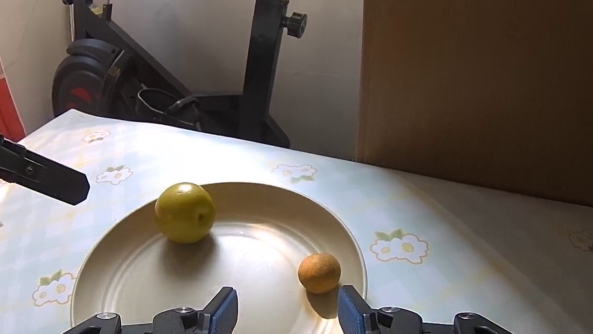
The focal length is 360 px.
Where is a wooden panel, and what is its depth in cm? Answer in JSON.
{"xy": [494, 31], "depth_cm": 25.5}
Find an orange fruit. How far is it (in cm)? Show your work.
Position in the image: (319, 272)
Endpoints: (297, 273), (341, 273)
Apparent size = 341 - 297 = 44 px
Real size ≈ 2.8 cm
Distance = focal length × real size / apparent size = 360 × 2.8 / 44 = 22.9 cm
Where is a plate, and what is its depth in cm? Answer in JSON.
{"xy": [162, 297], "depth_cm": 23.1}
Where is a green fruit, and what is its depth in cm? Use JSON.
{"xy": [184, 212], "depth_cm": 24.6}
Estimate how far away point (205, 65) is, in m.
1.053
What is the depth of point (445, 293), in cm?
22.7
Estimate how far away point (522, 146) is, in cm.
30.8
